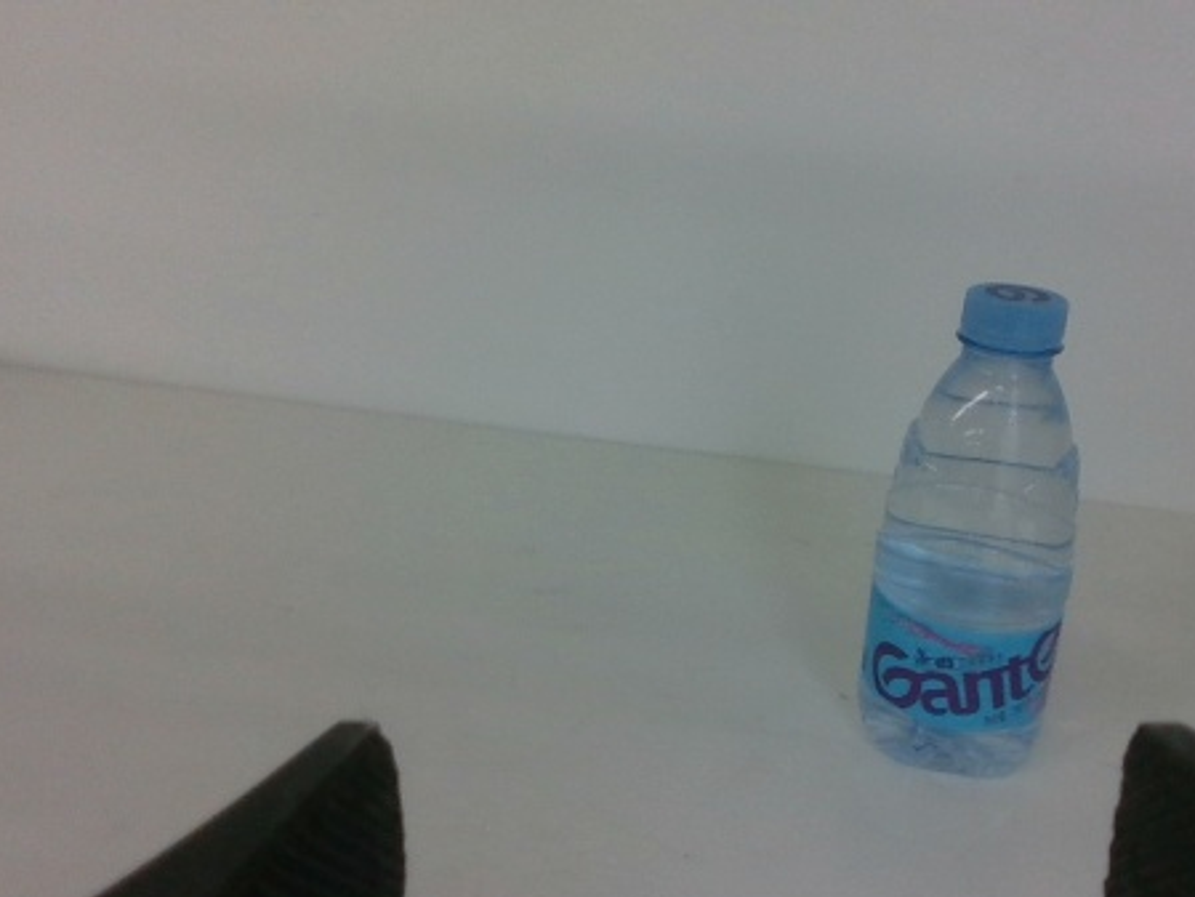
Does a band rising from the image's bottom edge touch the bottle at (978, 528) before it touches the blue cap at (1012, 315)?
yes
Zoomed in at the bottom of this image and scrolling up, which of the blue cap at (1012, 315) or the bottle at (978, 528) comes into view first?
the bottle
If x were measured leftward from the right edge, which of the blue cap at (1012, 315) and the image centre would have the higher x, the centre or the object?
the centre
